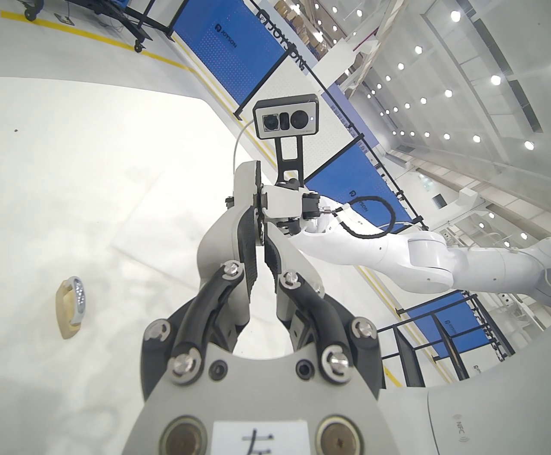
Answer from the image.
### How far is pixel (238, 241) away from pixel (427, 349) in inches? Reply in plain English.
approx 245.9 inches

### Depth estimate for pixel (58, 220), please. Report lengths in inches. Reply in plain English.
8.3 inches, roughly.

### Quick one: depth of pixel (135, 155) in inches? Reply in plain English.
I'd estimate 13.4 inches.

